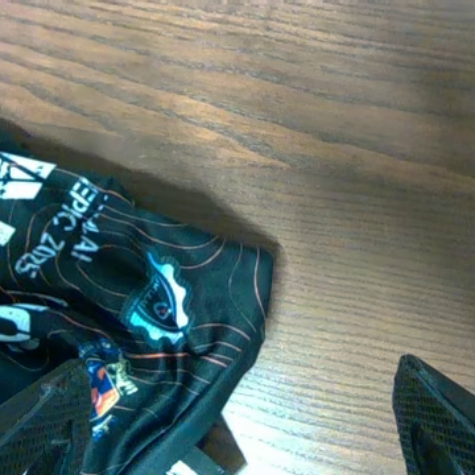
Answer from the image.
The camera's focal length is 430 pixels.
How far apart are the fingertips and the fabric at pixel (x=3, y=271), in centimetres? My estimate: 17.0 cm.
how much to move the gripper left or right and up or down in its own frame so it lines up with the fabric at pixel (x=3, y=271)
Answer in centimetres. Move 12.0 cm to the left and 3.5 cm down.
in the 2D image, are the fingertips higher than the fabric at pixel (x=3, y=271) No.
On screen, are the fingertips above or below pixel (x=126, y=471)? In the picture, the fingertips are above pixel (x=126, y=471).
